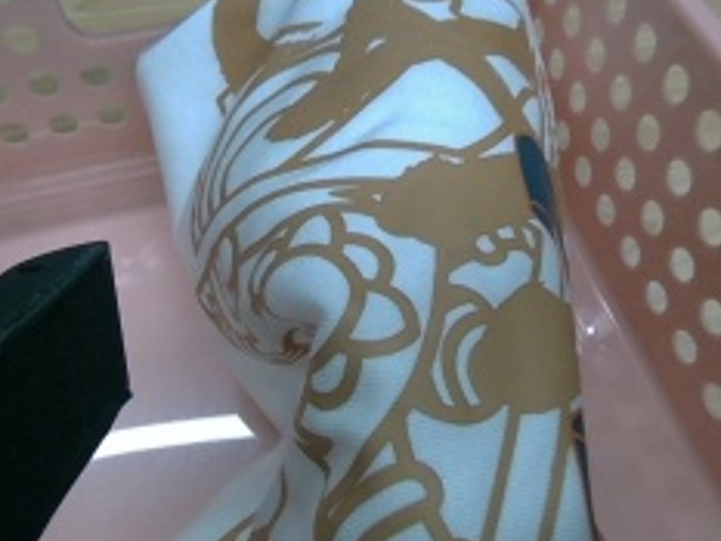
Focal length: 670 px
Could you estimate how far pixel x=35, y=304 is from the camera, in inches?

3.0 in.

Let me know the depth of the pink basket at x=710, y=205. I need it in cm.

15.0 cm.

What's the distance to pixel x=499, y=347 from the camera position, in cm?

9.6 cm.

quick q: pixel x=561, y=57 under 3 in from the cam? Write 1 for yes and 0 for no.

0

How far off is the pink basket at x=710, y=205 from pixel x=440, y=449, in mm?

101 mm.

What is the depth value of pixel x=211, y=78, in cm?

17.8 cm.

